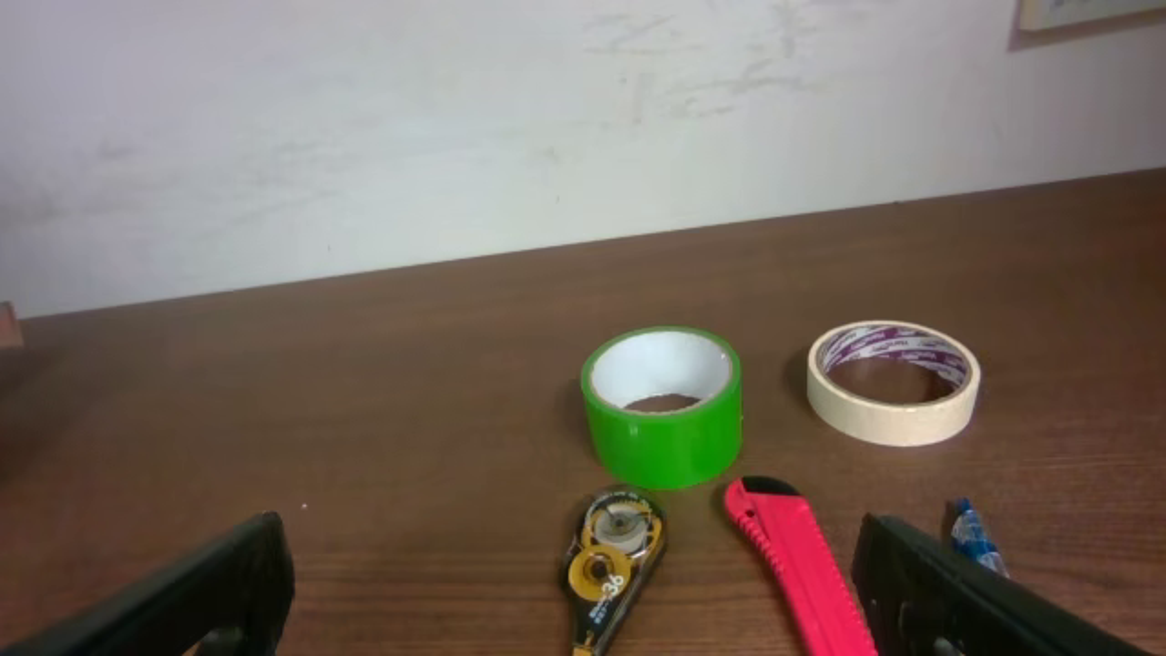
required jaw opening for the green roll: 8.2 centimeters
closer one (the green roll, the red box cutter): the red box cutter
